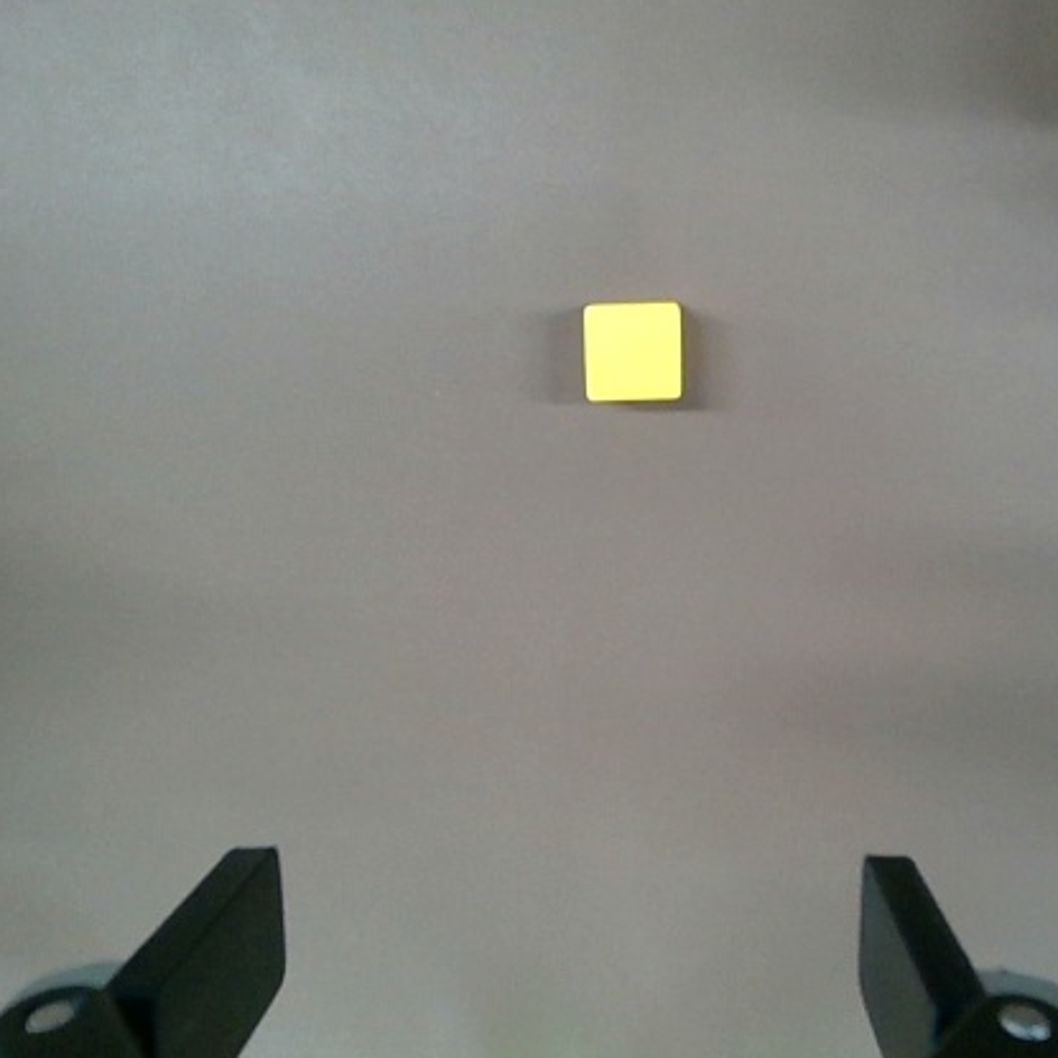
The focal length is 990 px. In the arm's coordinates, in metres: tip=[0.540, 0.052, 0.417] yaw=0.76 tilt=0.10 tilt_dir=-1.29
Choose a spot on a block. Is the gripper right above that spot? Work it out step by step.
Block: pixel (636, 353)
Spot straight below the gripper: (654, 475)
Offset right in the image ≈ -0.008 m
Offset up in the image ≈ 0.073 m
Image right, in the arm's axes = (cos(yaw), sin(yaw)) = (cos(0.76), sin(0.76)) = (0.725, 0.689)
Image up, in the arm's axes = (-sin(yaw), cos(yaw)) = (-0.689, 0.725)
Move = offset right * image right + offset up * image up = -0.008 * (0.725, 0.689) + 0.073 * (-0.689, 0.725) = (-0.056, 0.047) m
Target = tip + move = (0.540, 0.052) + (-0.056, 0.047) = (0.484, 0.099) m
Distance to move = sqrt((-0.056)^2 + 0.047^2) = 0.073 m
Lined up (within 0.02 m)? 0.073 >= 0.02, so no
